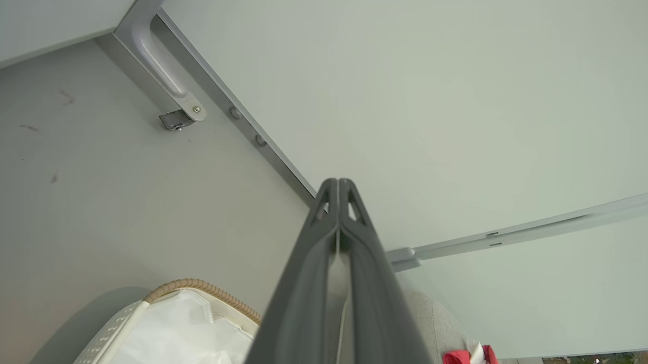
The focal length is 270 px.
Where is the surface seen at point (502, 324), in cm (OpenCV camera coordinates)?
(75.2, 60.1, 107.8)

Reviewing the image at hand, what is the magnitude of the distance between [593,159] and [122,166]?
949 millimetres

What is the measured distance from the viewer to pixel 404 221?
0.791 meters

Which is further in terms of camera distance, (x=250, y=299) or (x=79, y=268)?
(x=250, y=299)

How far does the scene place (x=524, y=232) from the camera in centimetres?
73.8

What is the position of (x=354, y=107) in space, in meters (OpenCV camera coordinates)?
(0.068, -0.168, 0.580)

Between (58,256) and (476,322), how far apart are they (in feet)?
4.486

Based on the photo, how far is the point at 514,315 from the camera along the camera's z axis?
102.3cm

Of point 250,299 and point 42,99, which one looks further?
point 250,299

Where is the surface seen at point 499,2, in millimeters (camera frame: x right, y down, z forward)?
(288, -294, 400)

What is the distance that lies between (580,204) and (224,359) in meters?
0.878

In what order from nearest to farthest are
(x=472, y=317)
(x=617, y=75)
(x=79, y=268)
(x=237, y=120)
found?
(x=79, y=268), (x=617, y=75), (x=237, y=120), (x=472, y=317)

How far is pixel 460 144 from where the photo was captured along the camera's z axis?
59.0 centimetres

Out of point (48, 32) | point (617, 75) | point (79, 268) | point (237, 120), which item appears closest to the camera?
point (48, 32)

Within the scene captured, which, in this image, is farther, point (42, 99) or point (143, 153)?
point (143, 153)

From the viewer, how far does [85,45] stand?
452 mm

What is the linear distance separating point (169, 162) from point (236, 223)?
7.58 inches

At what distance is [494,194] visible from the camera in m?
0.665

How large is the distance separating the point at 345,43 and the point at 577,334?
4.811 ft

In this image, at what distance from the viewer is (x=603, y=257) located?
728 millimetres

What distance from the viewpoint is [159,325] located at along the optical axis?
1.197 feet

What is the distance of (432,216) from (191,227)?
0.620 metres

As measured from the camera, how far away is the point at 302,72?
0.550 m
